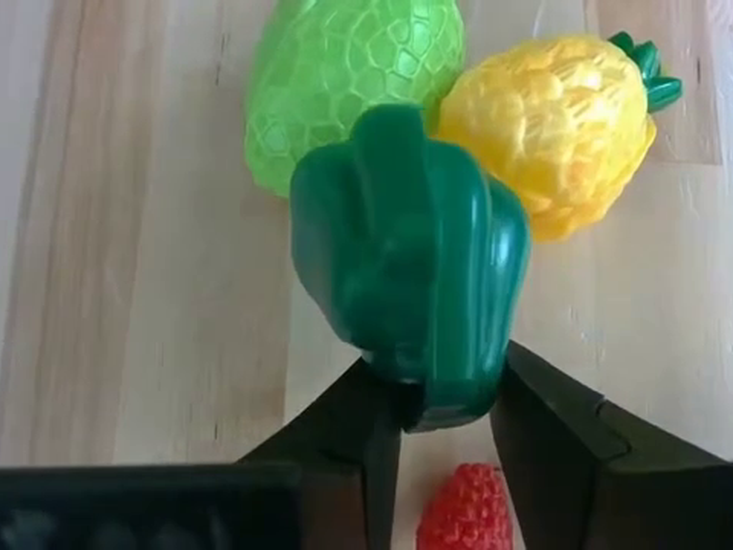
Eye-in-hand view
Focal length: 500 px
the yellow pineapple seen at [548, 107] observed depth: 106 millimetres
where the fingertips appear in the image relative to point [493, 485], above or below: above
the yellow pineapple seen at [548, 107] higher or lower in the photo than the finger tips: higher
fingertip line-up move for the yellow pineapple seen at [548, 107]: right: 20 millimetres, up: 51 millimetres
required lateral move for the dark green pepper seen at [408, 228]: left
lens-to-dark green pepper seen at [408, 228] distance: 72 millimetres
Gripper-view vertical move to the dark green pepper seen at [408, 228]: up
